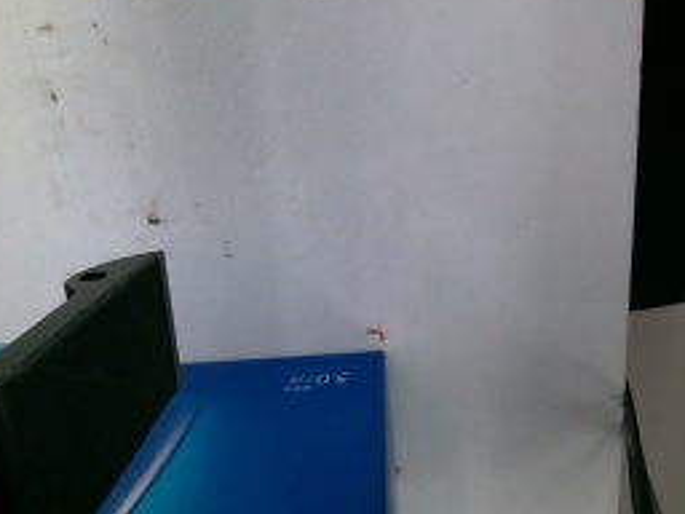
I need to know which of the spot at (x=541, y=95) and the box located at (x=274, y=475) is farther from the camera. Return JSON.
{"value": "spot at (x=541, y=95)"}

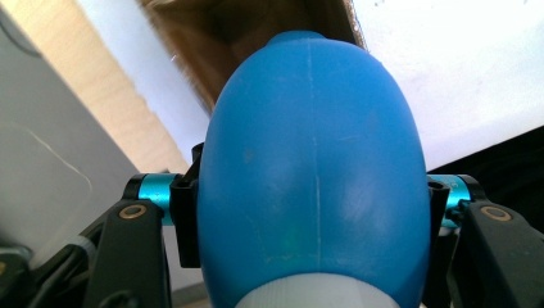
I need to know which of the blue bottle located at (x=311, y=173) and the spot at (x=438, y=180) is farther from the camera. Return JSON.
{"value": "spot at (x=438, y=180)"}

